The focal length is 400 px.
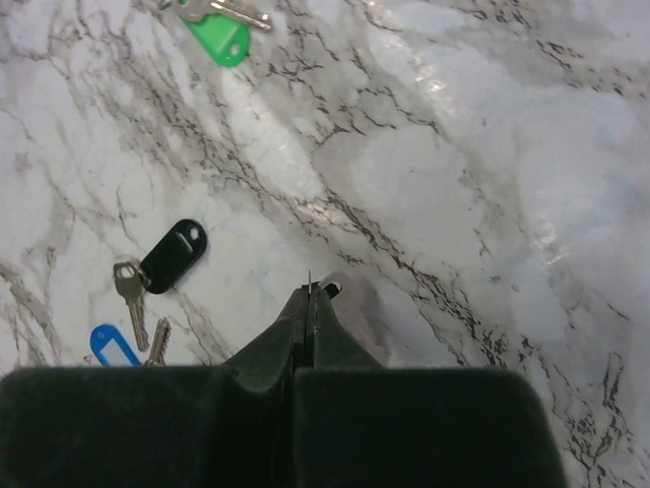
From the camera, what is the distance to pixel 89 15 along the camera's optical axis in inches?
8.37

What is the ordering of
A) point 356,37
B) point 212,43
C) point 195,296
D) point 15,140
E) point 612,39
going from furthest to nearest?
1. point 15,140
2. point 195,296
3. point 212,43
4. point 356,37
5. point 612,39

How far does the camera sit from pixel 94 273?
0.237 meters

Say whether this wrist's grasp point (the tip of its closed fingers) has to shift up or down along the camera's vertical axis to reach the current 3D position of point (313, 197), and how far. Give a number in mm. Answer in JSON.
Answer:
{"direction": "up", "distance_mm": 41}

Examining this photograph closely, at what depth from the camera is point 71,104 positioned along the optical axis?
0.226 meters

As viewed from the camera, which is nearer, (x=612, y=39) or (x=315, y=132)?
(x=612, y=39)

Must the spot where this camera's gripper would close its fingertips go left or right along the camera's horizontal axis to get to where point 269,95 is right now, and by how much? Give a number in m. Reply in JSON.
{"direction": "left", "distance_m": 0.020}

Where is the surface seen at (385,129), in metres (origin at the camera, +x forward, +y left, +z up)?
(0.163, -0.024, 0.048)

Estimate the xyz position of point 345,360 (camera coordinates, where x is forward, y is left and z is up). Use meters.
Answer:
(0.083, -0.004, -0.024)

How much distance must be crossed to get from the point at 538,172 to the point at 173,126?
0.169 meters

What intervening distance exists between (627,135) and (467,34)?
6.6cm

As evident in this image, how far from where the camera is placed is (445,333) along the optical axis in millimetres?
165

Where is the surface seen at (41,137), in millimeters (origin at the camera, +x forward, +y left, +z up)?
(239, 174, 66)

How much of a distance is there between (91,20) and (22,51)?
2.33 inches

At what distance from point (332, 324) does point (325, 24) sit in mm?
128

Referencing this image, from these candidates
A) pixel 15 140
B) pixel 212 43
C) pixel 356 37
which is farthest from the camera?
pixel 15 140

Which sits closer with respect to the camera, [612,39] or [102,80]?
[612,39]

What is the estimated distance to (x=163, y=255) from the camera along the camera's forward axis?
0.685 ft

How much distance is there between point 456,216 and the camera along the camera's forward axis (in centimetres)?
15.7

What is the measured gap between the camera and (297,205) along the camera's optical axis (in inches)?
7.17

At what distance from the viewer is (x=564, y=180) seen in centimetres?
14.2

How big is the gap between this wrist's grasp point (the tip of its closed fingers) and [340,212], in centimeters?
4.4

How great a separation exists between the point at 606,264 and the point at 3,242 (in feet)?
1.124

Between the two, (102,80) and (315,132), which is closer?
(315,132)

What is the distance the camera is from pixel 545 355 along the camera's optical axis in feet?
0.498

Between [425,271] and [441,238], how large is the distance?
0.050 ft

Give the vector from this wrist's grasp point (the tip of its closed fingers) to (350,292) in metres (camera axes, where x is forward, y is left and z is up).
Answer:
(0.029, -0.016, -0.001)
